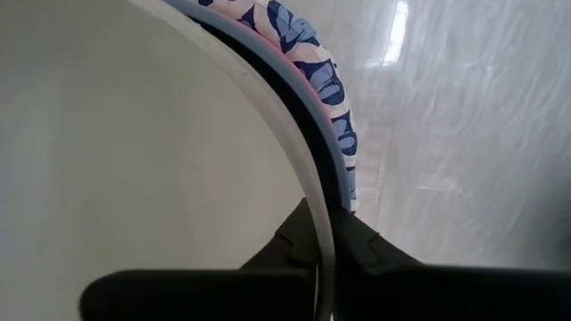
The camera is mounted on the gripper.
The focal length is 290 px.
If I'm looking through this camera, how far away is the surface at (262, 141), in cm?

11.5 cm or so.

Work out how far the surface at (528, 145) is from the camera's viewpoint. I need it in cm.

18.3 cm or so.

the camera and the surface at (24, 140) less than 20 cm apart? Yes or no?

yes

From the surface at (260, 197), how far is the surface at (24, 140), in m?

Approximately 0.102 m.

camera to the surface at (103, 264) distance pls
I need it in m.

Roughly 0.135 m.

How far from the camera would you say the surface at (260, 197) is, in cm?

Maybe 12.2 cm.

